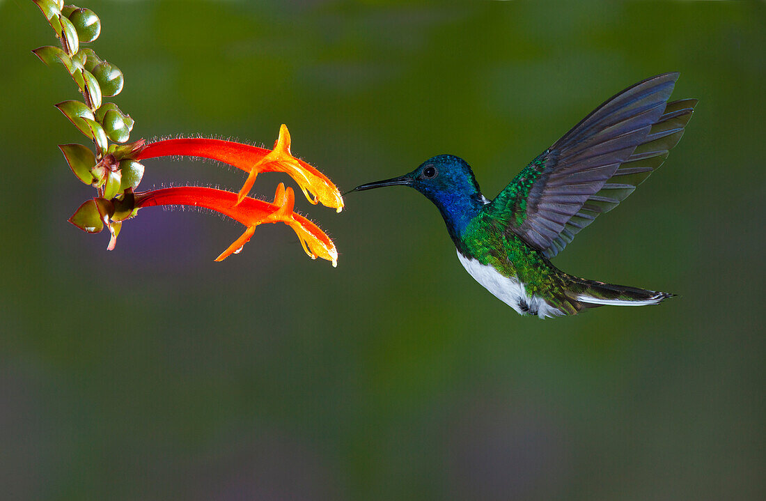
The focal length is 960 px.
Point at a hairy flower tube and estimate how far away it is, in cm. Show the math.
Position in the image: (252, 164)
Opposite edges: (137, 150), (339, 191)
Span in pixels = sqrt((339 - 137)^2 + (191 - 150)^2) = 206 px
Physical span ≈ 5.3 cm
Depth = focal length * physical span / span in pixels = 960 * 5.3 / 206 = 24.7 cm
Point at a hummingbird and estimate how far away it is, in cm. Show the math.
Position in the image: (557, 201)
Opposite edges: (465, 266), (695, 100)
Span in pixels = sqrt((695 - 465)^2 + (266 - 100)^2) = 284 px
Physical span ≈ 8.9 cm
Depth = focal length * physical span / span in pixels = 960 * 8.9 / 284 = 30.1 cm
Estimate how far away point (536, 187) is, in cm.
30.4
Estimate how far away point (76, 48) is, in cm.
22.4
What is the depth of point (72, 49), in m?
0.222
